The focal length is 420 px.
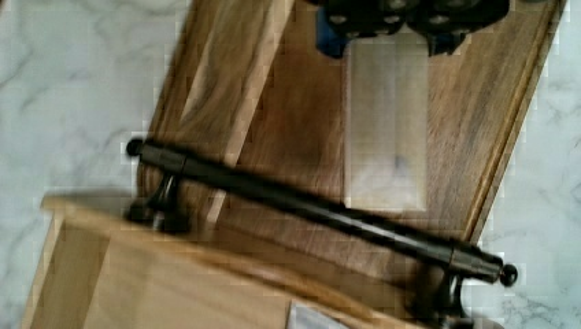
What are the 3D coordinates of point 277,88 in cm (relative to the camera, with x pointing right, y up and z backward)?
(-1.8, 6.6, -38.8)

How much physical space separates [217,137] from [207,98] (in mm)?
38

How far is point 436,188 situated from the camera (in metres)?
0.374

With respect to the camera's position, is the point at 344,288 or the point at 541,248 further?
the point at 541,248

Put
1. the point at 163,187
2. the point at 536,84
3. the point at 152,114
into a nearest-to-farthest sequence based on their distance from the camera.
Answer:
the point at 163,187 < the point at 536,84 < the point at 152,114

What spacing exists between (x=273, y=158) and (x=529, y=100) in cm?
23.1

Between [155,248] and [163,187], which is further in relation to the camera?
[163,187]

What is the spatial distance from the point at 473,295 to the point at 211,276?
241 millimetres

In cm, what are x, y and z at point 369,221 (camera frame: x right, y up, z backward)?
(5.4, -4.6, -31.6)

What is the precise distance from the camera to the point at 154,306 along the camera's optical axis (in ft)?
1.272

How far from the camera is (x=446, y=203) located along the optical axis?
37.4cm

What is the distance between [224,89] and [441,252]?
0.234m

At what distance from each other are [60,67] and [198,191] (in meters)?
0.190

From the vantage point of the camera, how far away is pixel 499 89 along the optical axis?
1.225 feet

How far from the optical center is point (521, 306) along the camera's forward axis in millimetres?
388

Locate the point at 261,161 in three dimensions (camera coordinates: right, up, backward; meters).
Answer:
(-0.033, -0.001, -0.390)

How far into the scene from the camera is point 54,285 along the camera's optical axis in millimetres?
325

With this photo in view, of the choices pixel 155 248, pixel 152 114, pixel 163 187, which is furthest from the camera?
pixel 152 114

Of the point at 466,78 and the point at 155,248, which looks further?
the point at 466,78

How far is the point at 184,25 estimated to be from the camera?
0.395 meters

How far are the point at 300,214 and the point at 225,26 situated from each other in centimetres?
19.2

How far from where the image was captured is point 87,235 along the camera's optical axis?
0.344 metres

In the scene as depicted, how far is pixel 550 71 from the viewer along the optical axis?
1.260 ft
